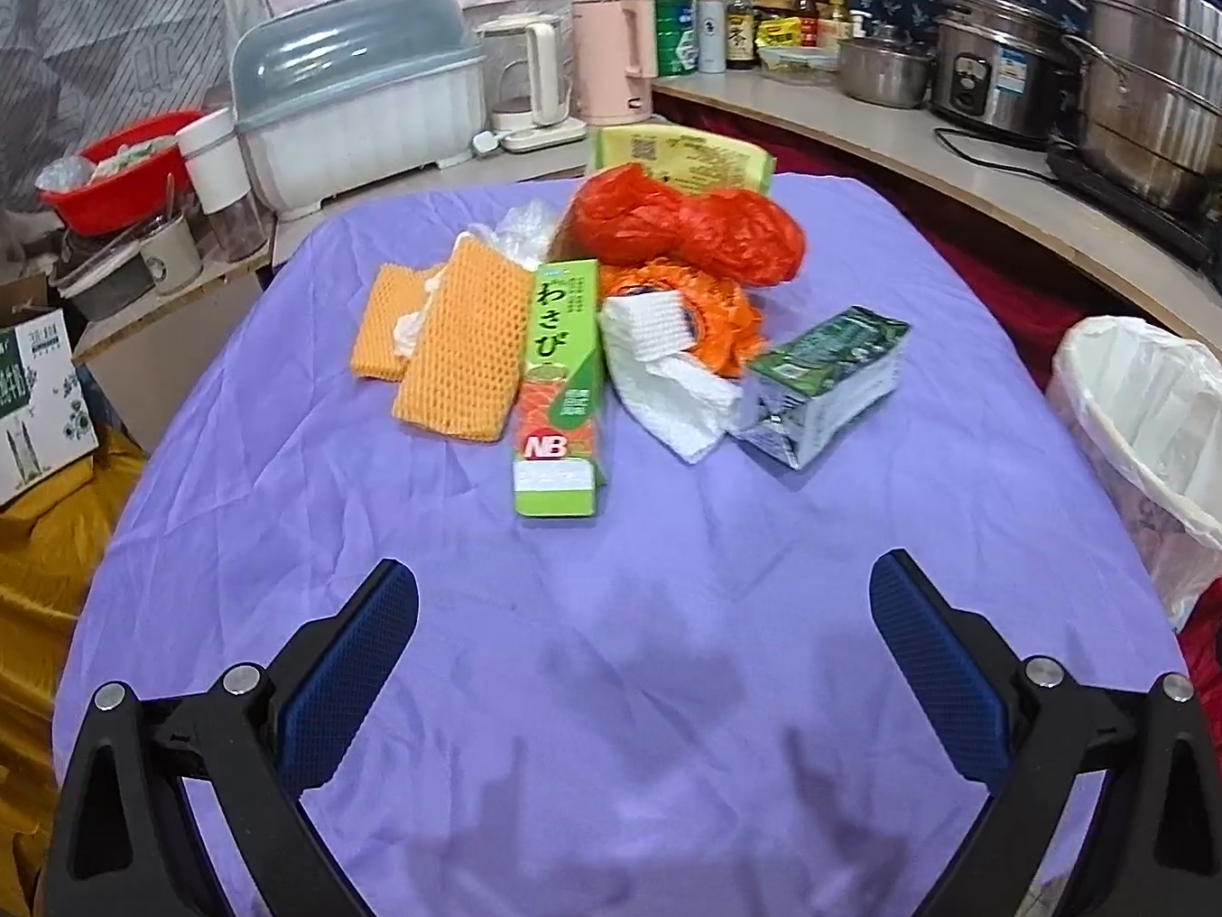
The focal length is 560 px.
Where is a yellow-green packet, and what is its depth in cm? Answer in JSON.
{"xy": [682, 157], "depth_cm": 41.1}
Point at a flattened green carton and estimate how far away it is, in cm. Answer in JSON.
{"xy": [827, 378], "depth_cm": 26.1}
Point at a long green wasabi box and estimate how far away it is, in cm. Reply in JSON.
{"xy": [558, 396], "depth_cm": 28.6}
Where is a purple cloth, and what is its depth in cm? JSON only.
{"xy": [637, 622], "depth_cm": 22.9}
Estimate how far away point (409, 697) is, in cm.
19.9
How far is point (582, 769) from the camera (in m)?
0.180
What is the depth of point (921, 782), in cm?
16.5
